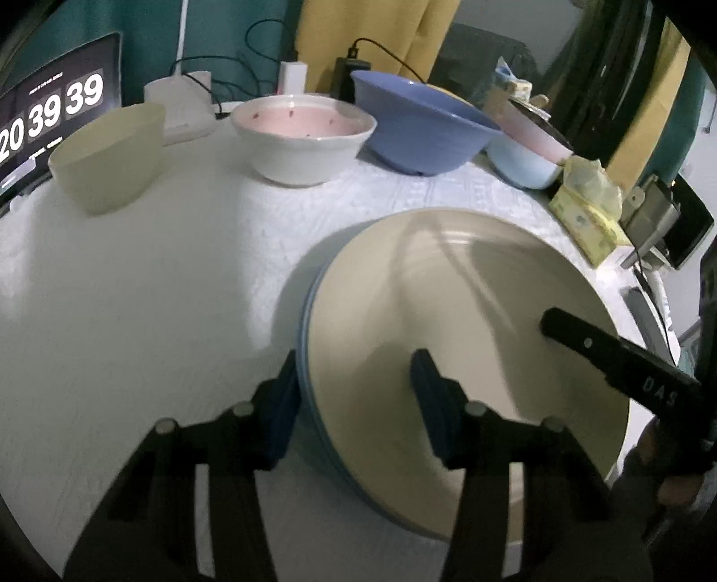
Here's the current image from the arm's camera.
The camera depth at the surface at (399,156) is 23.7cm.
The estimated depth of the surface at (518,299) from the camera is 16.4cm.
Of the surface at (367,511) and the surface at (442,296), the one sitting further away is the surface at (442,296).
The beige plate at (471,323) is at a depth of 15.2cm.
Of the surface at (435,379) and the surface at (574,366), nearest the camera position is the surface at (435,379).
The surface at (262,317) sits 14.0cm from the camera.
